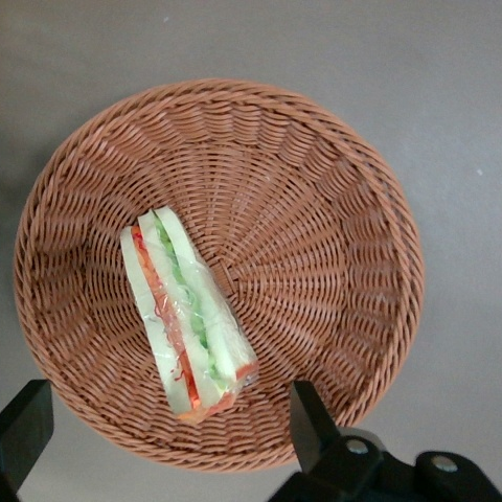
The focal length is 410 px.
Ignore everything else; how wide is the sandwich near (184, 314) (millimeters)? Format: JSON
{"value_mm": 55}
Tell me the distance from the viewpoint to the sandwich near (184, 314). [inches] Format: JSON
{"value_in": 9.9}
